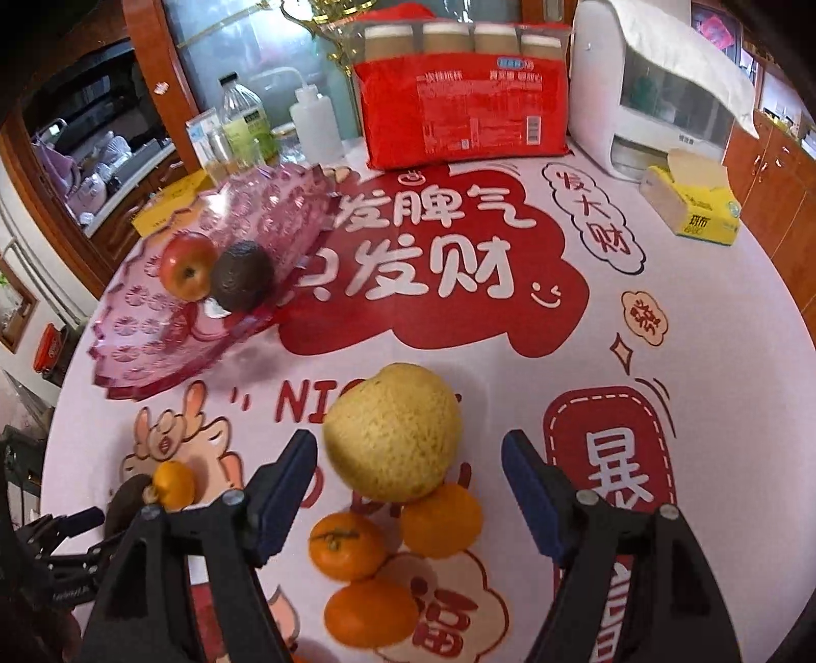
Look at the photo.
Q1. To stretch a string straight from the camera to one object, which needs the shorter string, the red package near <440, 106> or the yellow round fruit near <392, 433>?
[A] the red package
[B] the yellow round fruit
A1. [B] the yellow round fruit

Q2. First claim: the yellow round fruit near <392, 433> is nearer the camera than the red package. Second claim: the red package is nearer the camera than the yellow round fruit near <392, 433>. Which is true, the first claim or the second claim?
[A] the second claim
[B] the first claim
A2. [B] the first claim

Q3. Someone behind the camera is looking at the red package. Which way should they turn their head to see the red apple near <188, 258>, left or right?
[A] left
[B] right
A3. [A] left

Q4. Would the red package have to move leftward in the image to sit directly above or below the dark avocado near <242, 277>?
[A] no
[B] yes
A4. [B] yes

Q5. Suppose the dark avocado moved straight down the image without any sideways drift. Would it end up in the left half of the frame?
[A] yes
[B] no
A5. [A] yes

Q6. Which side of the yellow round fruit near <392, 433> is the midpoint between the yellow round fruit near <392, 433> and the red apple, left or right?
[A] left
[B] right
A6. [A] left

